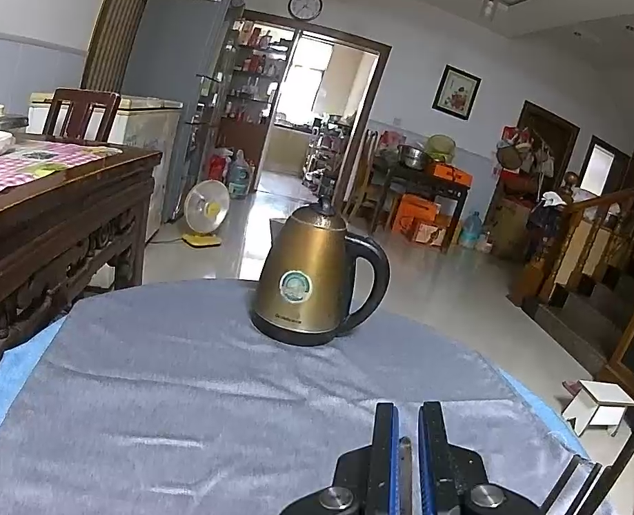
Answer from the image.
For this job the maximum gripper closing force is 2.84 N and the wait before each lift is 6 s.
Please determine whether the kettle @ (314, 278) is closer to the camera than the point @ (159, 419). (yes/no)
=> No
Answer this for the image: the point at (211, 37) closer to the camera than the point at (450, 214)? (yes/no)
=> Yes
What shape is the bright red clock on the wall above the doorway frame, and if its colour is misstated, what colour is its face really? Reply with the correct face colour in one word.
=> White
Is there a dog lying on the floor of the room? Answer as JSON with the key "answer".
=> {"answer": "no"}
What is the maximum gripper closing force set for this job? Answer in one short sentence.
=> The maximum gripper closing force is 2.84 N.
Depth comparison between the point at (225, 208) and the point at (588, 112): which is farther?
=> The point at (588, 112)
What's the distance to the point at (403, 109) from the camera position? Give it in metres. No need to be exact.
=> 4.4 metres
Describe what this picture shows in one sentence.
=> A gold-coloured kettle with a black handle stands on a table covered in grey cloth, with a gripper in front of it and a home interior with furniture, a fan and stairs behind.
